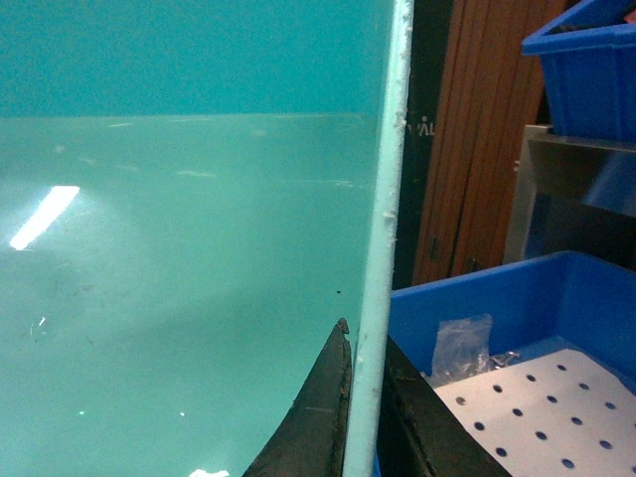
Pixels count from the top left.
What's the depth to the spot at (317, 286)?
0.165 metres
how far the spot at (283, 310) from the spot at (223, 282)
0.029 metres
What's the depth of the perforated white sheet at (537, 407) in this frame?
0.507 metres
